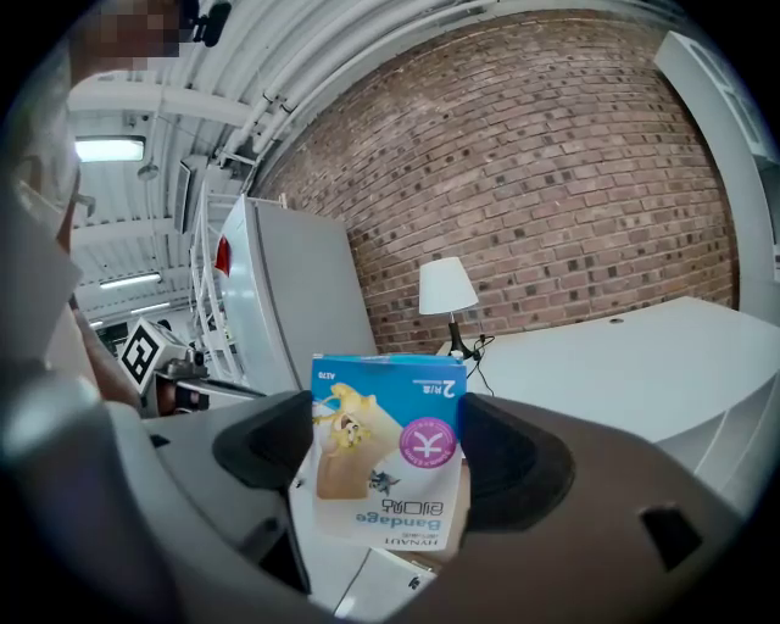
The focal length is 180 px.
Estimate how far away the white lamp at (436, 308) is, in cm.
60.0
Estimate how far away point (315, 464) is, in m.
0.08
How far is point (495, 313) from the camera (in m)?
0.74
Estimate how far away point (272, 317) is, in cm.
56.0
